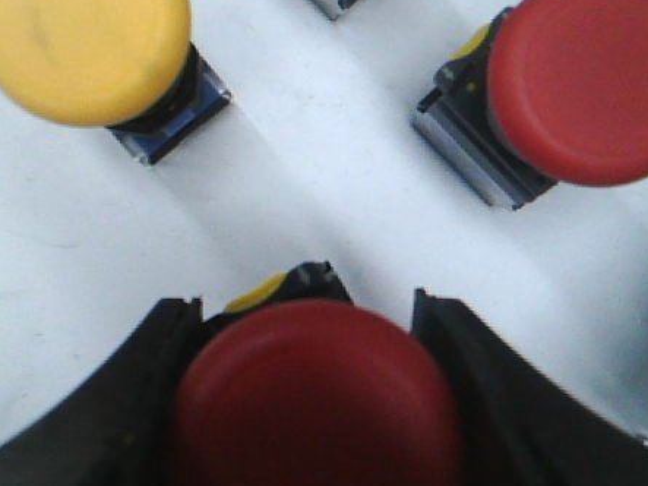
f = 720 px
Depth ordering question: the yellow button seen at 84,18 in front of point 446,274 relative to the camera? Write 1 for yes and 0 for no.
1
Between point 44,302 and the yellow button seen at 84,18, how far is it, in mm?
97 mm
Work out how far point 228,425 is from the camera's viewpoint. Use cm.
9 cm
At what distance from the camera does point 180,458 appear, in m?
0.10 m
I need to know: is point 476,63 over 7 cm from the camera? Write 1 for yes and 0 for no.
1
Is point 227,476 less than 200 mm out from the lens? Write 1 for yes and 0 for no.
1
